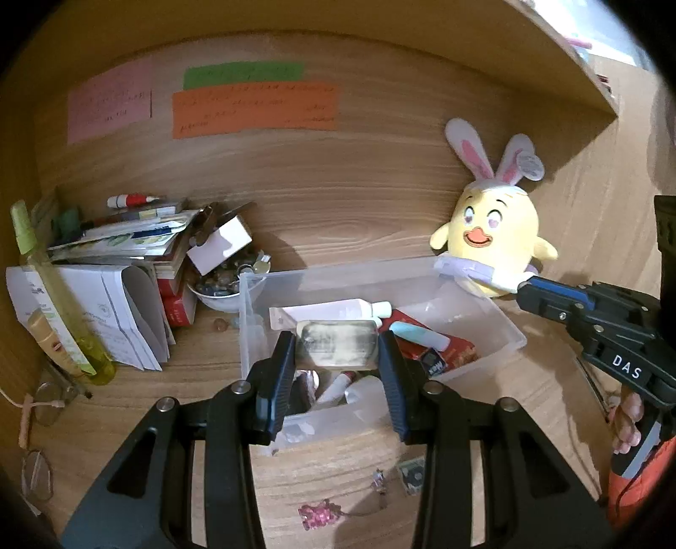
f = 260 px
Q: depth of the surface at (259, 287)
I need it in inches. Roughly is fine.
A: 10 inches.
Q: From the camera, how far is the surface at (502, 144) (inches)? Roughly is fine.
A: 14 inches.
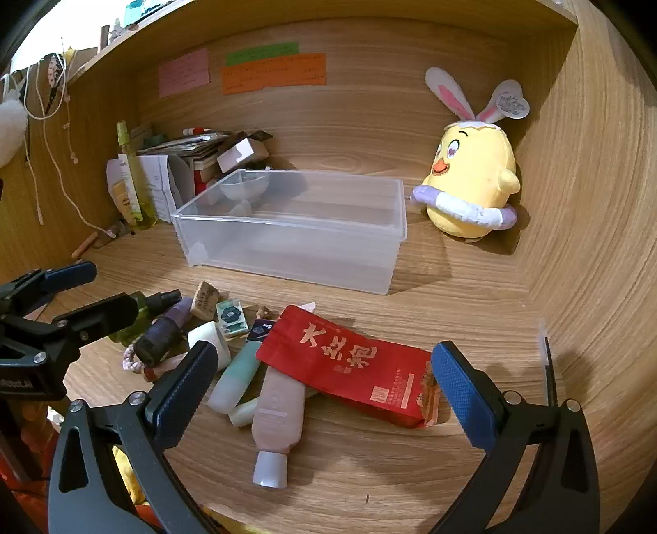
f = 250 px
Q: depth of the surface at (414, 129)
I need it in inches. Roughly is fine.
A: 14 inches.
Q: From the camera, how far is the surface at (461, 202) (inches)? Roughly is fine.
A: 10 inches.
